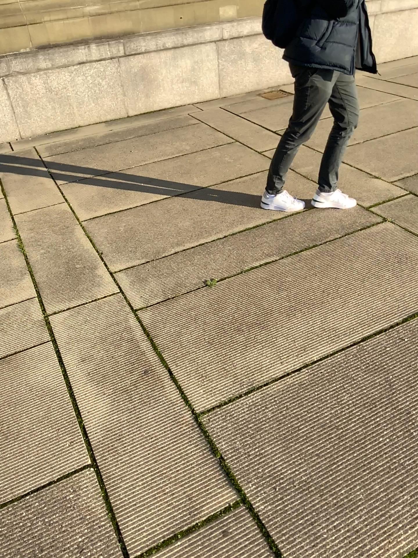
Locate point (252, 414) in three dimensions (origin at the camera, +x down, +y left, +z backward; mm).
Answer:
(534, -168, -1741)

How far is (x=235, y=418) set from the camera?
1.73 meters

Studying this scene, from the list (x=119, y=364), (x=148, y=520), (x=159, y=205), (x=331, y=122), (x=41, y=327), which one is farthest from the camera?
(x=159, y=205)

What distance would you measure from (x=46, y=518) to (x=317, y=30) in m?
2.44

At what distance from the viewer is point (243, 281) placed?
97.0 inches

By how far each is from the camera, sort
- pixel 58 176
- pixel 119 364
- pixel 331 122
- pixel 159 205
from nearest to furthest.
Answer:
1. pixel 119 364
2. pixel 331 122
3. pixel 159 205
4. pixel 58 176

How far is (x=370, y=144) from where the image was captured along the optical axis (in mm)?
3836

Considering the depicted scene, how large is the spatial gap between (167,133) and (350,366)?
3474 mm

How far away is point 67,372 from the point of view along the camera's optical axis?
78.0 inches

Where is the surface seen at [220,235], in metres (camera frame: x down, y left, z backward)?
(-0.24, -0.07, -2.89)

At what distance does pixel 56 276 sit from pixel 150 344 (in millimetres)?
879

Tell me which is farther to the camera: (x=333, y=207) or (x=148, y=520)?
(x=333, y=207)

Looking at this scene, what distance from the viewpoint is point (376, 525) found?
1373 mm

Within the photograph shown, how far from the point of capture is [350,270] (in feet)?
8.14

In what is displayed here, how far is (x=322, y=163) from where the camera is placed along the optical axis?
117 inches

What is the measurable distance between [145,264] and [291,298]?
2.90 feet

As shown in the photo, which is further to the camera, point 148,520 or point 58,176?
point 58,176

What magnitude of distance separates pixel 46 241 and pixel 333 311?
186cm

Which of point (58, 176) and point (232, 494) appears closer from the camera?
point (232, 494)

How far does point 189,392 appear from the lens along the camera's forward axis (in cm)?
185

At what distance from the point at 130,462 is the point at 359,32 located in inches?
93.5

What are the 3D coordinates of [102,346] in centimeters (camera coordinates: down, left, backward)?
(34, 49, -212)

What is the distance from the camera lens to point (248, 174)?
11.9ft
